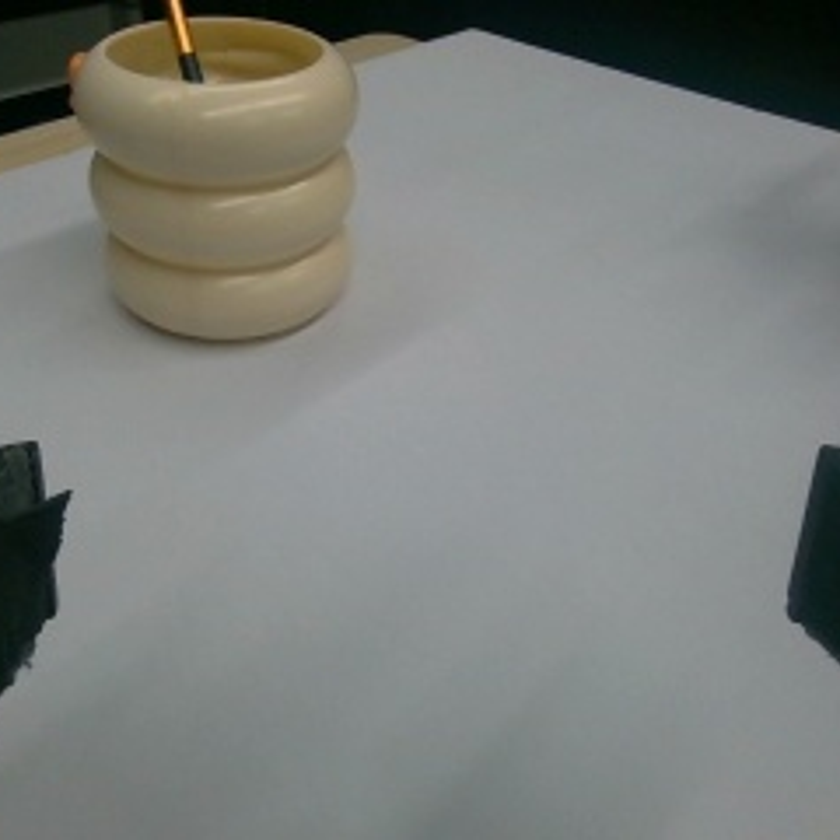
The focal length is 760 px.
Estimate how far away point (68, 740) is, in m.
0.189
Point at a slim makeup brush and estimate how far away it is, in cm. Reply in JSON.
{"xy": [190, 68], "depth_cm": 27.2}
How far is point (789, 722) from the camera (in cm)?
20.1
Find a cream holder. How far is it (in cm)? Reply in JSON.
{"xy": [222, 166], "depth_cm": 25.3}
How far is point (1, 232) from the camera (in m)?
0.365
